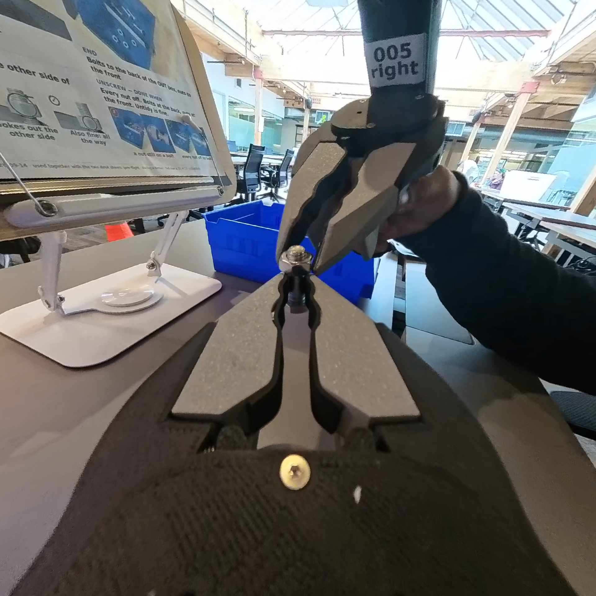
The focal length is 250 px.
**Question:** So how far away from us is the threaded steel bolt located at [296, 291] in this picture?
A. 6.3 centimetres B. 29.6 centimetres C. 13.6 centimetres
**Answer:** C

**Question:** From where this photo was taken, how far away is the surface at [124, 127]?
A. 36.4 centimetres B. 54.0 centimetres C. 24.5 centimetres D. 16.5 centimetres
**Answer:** C

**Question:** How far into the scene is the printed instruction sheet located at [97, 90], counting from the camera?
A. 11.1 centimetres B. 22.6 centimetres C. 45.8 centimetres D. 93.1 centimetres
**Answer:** B

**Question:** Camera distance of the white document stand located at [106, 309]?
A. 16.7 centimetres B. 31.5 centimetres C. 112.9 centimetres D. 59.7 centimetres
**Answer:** B

